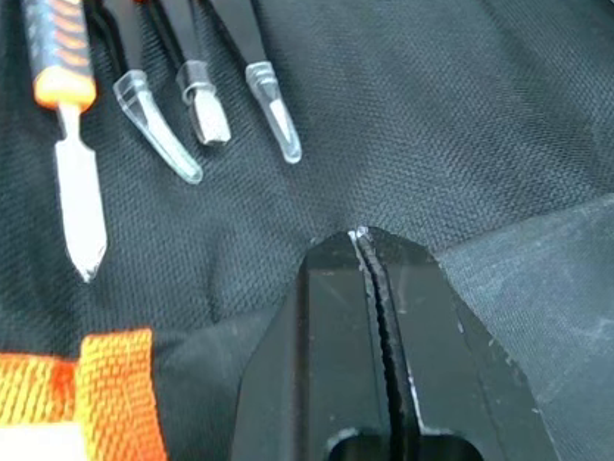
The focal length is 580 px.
Of the pair point <413, 385> and point <597, 363>, the one farther out is point <597, 363>.
Of the pair point <402, 382> and point <367, 186>, the one farther out is point <367, 186>.
Point <549, 146> appears at a camera distance of 4.7 inches.
Measured from the camera, point <477, 174> is 4.5 inches away.
Between point <597, 363> and point <477, 174>, the distance is 1.6 inches.
Point <480, 273> is at a depth of 3.9 inches.
